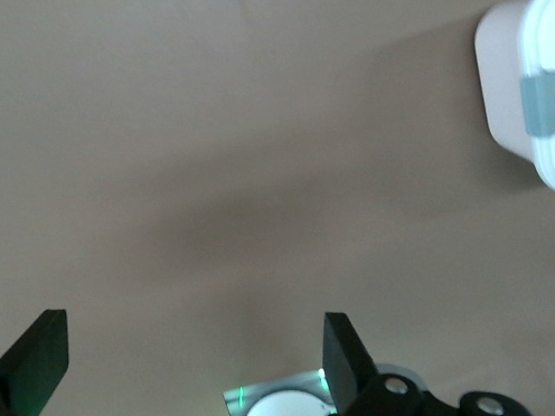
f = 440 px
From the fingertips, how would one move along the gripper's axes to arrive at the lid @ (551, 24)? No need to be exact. Right 318 mm, up 167 mm, forward 258 mm
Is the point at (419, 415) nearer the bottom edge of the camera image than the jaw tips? Yes
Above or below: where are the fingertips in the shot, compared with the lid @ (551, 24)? Below
